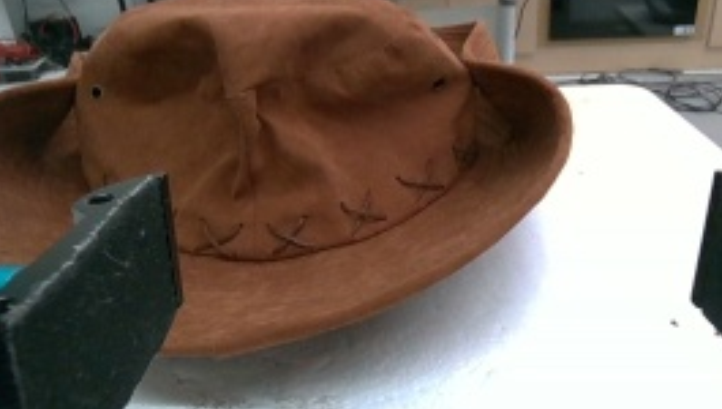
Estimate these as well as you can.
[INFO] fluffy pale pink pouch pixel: Not in view
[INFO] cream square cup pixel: Not found
